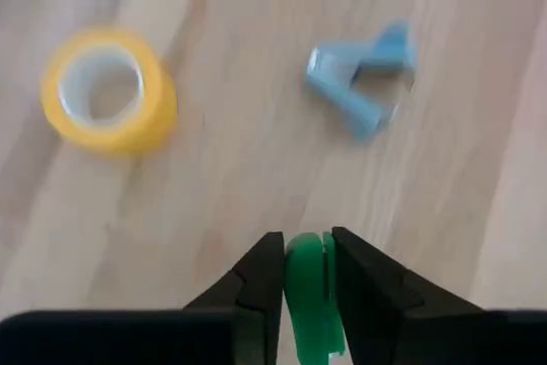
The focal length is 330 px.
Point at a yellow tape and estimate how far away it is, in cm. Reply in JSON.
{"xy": [126, 137], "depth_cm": 16.0}
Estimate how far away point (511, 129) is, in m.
0.18
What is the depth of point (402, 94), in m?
0.18
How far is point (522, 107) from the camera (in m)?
0.18
